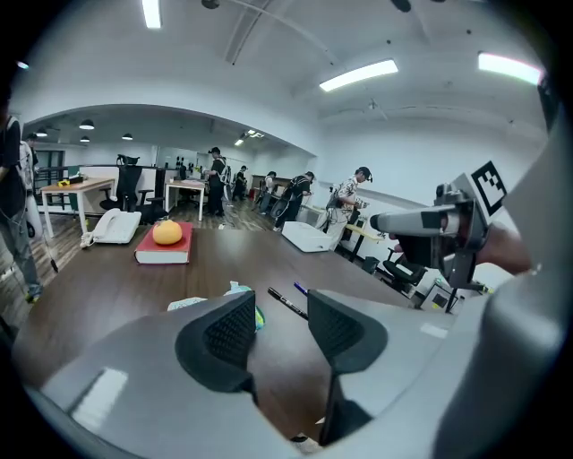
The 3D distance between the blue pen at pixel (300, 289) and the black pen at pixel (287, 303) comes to 81 mm.
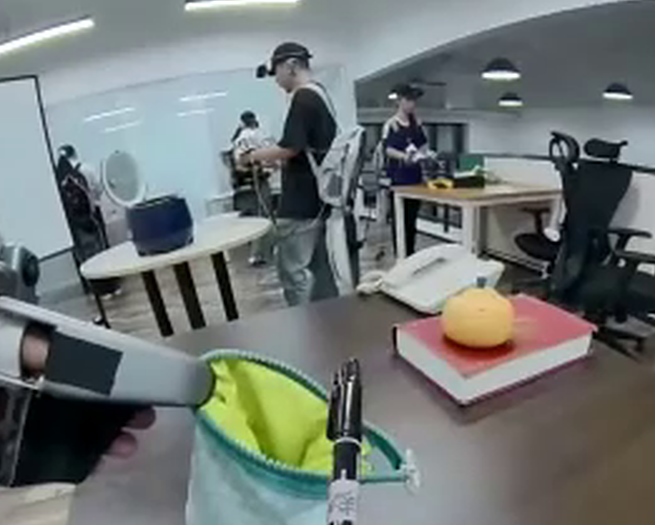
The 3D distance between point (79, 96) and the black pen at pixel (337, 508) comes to 5503 mm.
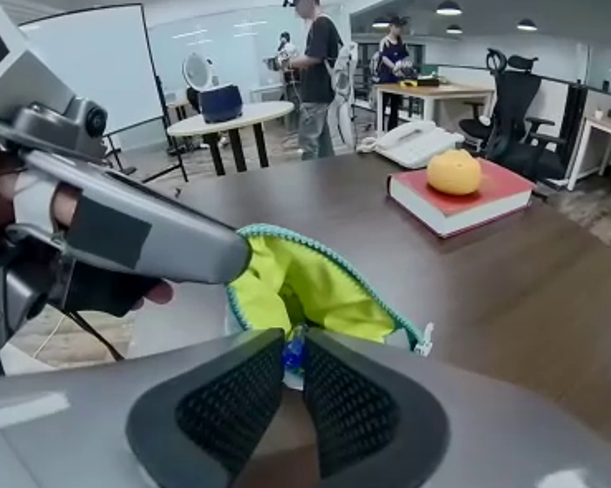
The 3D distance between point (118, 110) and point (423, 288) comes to 2149 mm.
